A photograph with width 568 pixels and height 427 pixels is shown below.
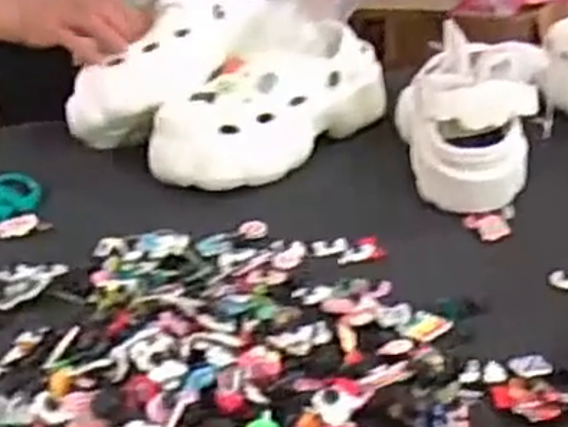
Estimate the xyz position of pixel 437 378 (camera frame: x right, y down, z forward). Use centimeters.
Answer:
(10.3, 11.1, 59.0)

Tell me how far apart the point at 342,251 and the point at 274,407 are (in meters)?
0.216

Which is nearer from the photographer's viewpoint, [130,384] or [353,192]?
[130,384]

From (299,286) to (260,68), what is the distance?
0.276 m

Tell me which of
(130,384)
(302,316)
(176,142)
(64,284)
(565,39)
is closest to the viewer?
(130,384)

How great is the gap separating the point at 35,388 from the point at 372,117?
0.492 m

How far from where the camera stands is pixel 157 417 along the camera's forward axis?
57.1 cm

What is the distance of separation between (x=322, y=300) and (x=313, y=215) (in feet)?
0.514

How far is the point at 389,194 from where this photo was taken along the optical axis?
2.736 feet

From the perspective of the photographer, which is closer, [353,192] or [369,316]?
[369,316]

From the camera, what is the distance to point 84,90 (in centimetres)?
90.3

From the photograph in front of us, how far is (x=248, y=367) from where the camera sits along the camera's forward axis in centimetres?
59.8

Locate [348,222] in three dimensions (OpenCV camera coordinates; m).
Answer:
(0.058, 0.009, 0.798)

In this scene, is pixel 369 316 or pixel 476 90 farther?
pixel 476 90

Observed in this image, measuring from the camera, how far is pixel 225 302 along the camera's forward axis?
0.686m

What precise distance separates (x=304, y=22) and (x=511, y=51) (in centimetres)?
21.7

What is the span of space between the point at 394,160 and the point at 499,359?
31.5cm

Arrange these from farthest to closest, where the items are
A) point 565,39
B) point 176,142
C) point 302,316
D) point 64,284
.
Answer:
point 565,39 > point 176,142 > point 64,284 > point 302,316

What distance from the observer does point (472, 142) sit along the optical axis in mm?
804

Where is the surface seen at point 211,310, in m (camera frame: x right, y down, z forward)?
(-0.055, 0.074, 0.672)

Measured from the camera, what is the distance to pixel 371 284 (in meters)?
0.701

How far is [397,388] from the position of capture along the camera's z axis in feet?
1.886

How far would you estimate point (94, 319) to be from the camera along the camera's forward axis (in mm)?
676
